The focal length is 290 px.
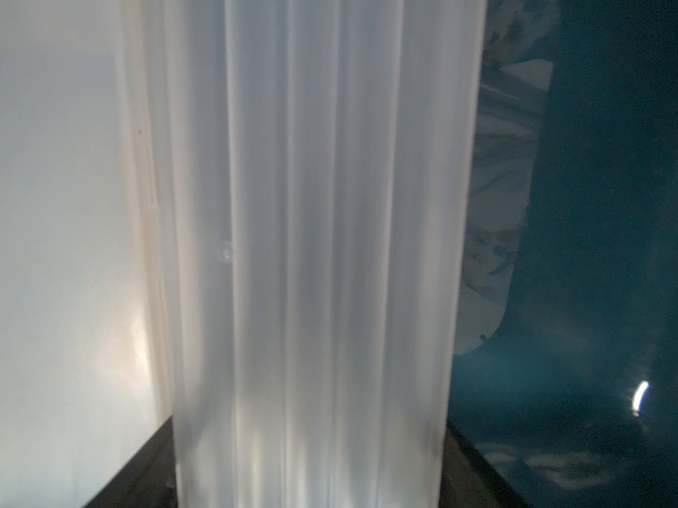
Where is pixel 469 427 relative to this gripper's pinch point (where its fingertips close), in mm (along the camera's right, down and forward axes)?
(66, 19, 36)

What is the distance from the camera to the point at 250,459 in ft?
0.281

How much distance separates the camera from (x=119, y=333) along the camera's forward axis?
107mm

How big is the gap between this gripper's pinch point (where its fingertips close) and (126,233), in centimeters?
8.9

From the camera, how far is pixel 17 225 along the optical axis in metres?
0.088

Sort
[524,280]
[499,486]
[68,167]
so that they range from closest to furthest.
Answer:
[499,486] → [68,167] → [524,280]

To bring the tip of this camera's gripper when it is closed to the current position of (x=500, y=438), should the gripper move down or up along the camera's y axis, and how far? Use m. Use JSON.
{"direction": "down", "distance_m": 0.025}

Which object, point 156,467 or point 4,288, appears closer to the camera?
point 156,467

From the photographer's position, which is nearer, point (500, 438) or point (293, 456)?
point (293, 456)

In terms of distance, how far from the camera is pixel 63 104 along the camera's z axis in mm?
83

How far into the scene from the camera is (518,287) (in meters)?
0.118

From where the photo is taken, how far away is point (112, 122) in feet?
0.282

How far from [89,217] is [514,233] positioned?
153 millimetres

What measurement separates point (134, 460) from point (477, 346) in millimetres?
121

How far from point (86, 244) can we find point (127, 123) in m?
0.044

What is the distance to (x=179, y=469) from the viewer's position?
7.7cm

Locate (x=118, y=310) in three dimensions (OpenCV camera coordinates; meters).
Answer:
(-0.088, 0.021, 0.104)

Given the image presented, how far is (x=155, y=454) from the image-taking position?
0.067 m

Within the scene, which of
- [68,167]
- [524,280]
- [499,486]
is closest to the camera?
[499,486]

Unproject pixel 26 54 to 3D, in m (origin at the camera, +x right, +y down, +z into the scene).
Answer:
(-0.098, -0.058, 0.079)

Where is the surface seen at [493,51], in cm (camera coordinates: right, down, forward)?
(4.6, -5.8, 9.3)

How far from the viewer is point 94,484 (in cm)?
12.2

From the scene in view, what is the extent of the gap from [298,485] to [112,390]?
0.090m

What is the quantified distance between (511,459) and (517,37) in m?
0.156

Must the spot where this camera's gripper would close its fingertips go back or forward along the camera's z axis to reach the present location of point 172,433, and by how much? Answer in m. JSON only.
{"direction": "back", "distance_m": 0.019}

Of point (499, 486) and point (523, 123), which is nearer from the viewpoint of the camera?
point (499, 486)

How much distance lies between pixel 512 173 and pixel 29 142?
162 mm
